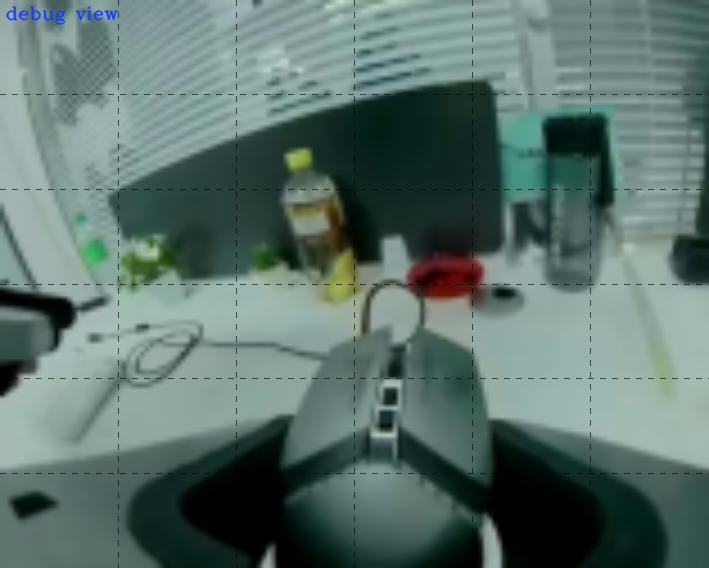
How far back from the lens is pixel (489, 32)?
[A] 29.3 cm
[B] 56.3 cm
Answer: [A] 29.3 cm
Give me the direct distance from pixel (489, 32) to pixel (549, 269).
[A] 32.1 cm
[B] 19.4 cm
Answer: [A] 32.1 cm
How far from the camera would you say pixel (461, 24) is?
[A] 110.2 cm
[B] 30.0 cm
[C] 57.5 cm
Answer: [B] 30.0 cm
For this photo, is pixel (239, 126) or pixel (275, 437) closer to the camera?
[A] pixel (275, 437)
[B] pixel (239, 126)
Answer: [A] pixel (275, 437)
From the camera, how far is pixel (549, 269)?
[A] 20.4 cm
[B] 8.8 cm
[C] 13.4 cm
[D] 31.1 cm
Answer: [D] 31.1 cm
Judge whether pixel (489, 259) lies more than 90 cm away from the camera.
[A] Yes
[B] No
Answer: [B] No
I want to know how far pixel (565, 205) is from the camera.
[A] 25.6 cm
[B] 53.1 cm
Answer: [A] 25.6 cm
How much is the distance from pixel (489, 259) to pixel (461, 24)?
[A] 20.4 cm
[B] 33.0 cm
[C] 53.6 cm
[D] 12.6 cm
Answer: [B] 33.0 cm
